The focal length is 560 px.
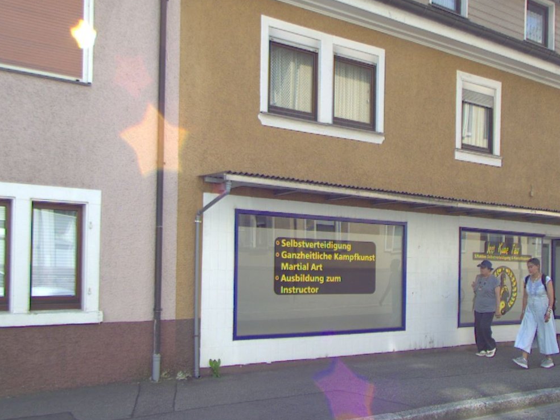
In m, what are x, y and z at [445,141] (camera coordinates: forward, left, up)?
(10.03, -2.91, 1.15)

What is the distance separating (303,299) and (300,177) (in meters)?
1.82

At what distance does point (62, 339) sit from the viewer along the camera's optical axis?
20.8ft

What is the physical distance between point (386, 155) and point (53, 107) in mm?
5122

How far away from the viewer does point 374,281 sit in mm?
9344

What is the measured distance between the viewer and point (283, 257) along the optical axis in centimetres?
809

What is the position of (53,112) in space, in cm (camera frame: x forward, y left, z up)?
(647, 259, 106)

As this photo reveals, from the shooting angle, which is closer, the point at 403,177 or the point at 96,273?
the point at 96,273

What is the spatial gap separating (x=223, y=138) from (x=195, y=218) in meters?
1.12

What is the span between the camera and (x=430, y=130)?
32.3ft

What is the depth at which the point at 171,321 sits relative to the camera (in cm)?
706

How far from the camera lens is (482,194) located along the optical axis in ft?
34.4

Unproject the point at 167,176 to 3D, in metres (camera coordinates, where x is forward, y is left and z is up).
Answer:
(7.18, 1.44, 0.41)

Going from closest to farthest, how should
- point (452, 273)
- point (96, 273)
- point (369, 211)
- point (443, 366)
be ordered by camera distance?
1. point (96, 273)
2. point (443, 366)
3. point (369, 211)
4. point (452, 273)

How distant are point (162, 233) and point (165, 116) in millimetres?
1421

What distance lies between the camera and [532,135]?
11434mm

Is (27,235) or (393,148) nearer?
(27,235)

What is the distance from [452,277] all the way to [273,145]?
4.18m

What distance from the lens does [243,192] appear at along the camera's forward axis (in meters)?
7.77

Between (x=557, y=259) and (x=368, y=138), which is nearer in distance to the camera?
(x=368, y=138)

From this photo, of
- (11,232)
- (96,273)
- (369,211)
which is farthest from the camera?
(369,211)

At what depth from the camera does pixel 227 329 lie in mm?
7508

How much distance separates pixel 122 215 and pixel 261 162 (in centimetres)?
214
